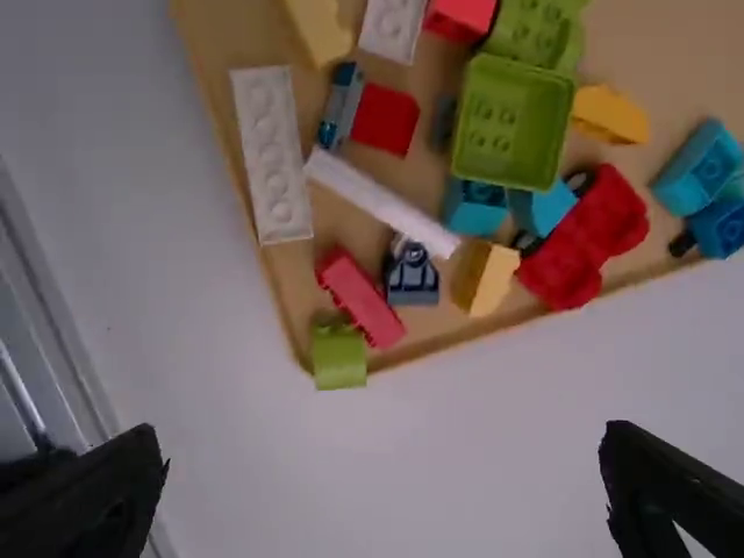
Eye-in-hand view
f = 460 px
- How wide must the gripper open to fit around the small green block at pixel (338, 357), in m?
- 0.034m
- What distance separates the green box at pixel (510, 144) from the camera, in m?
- 0.261m
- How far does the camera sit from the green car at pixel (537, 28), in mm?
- 254mm
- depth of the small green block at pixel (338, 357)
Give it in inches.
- 11.0in
